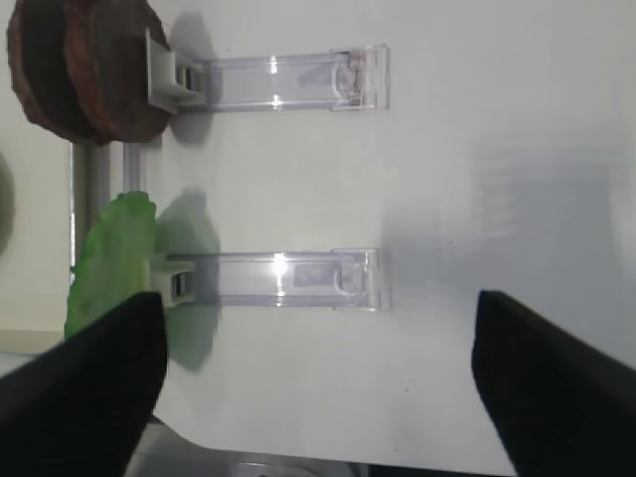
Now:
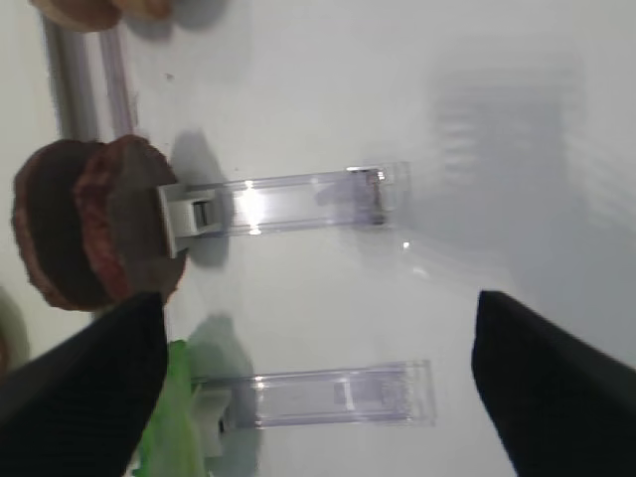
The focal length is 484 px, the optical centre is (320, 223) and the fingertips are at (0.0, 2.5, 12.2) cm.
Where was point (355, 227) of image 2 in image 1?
[333, 110]
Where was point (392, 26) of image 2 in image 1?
out of view
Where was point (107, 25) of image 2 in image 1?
out of view
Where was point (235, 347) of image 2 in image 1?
[205, 223]
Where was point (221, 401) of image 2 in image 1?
[182, 267]
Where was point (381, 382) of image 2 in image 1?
[341, 265]
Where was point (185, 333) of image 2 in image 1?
[159, 204]
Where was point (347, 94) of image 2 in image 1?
out of view
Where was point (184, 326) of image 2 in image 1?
[159, 200]
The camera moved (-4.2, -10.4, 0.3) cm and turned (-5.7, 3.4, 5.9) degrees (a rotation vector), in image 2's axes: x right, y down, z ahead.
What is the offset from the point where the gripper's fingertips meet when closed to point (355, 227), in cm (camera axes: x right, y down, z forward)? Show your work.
In image 1: (333, 110)
Lens distortion: small
Corrected for the turn = (333, 110) rotated by (5.7, -3.4, -5.9) degrees = (290, 59)
Parallax in y = 59 - 227 = -168 px
Pixels from centre = 59 - 223 = -164 px
Depth = (focal length * move down - pixels from centre * move ahead) / parallax = (484 * (-10.4) - (-164) * 0.3) / (-168) = (-5033.6 - (-49.2)) / (-168) = -4984.4 / (-168) = 29.7 cm
Right of the camera = (x - centre x) * depth / focal length = (355 - 320) * 29.7 / 484 = 2.1 cm
Down from the camera = (y - centre y) * depth / focal length = (227 - 223) * 29.7 / 484 = 0.2 cm
From the fingertips = (right, down, depth) - fingertips = (2.1, 0.2, 29.7) - (0.0, 2.5, 12.2) = (2.1, -2.3, 17.5) cm
Between the fingers? no
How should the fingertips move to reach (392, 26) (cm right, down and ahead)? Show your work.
In image 1: out of view, so can't triangulate
Estimated depth: about 28.0 cm
Right of the camera = (x - centre x) * depth / focal length = (392 - 320) * 28.0 / 484 = 4.2 cm
Down from the camera = (y - centre y) * depth / focal length = (26 - 223) * 28.0 / 484 = -11.4 cm
From the fingertips = (right, down, depth) - fingertips = (4.2, -11.4, 28.0) - (0.0, 2.5, 12.2) = (4.2, -13.9, 15.8) cm
Between the fingers? no
